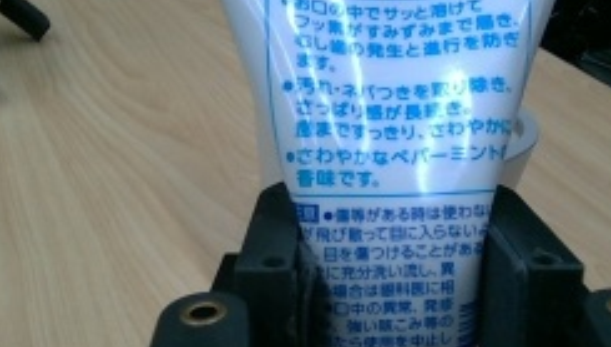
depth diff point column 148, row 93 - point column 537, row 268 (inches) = 14.2
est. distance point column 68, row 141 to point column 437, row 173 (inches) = 14.0
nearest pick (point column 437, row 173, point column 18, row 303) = point column 437, row 173
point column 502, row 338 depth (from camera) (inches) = 3.1
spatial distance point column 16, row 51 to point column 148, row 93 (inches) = 5.3
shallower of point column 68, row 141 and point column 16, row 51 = point column 68, row 141
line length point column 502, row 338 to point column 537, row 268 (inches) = 0.6
